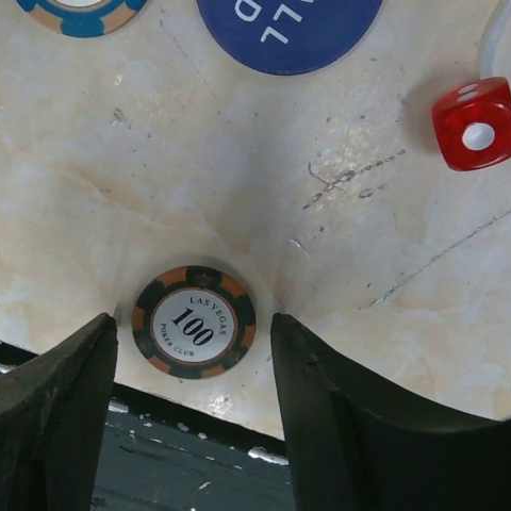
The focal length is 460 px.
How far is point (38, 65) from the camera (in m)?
0.123
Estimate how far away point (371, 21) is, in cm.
11.5
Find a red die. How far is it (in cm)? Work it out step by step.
Location: (475, 114)
Endpoints: (465, 87), (489, 165)
Size in pixels = sqrt((489 - 465)^2 + (165 - 87)^2) = 82 px
Physical size: about 2.0 cm
Distance from the camera = focal length * physical size / size in pixels = 460 * 2.0 / 82 = 11.2 cm
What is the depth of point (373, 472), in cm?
6.1
